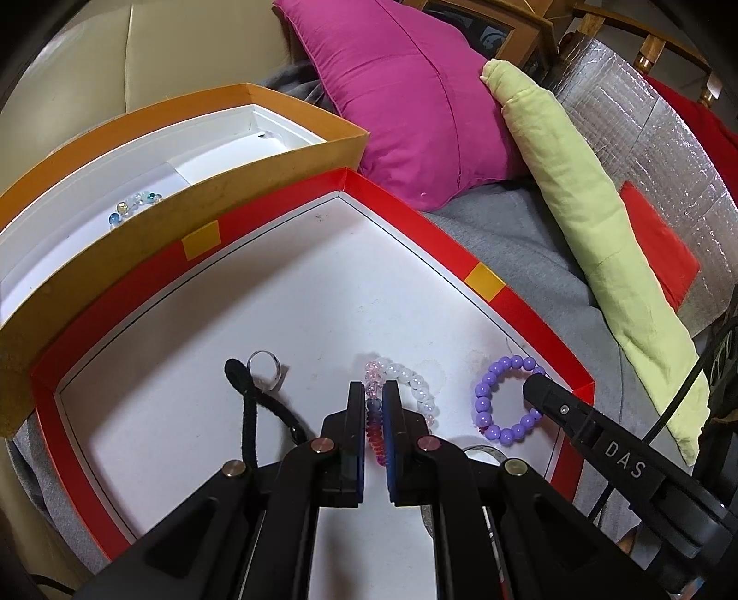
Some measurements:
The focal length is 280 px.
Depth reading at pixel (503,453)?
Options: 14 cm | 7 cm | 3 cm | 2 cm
14 cm

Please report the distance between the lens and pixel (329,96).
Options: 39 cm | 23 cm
23 cm

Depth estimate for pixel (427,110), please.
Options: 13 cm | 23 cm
23 cm

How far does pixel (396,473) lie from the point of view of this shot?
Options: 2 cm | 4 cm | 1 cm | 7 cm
7 cm

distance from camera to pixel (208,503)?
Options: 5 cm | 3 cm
5 cm

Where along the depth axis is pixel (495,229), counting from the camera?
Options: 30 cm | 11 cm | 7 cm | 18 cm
30 cm

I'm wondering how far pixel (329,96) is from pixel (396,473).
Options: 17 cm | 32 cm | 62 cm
32 cm

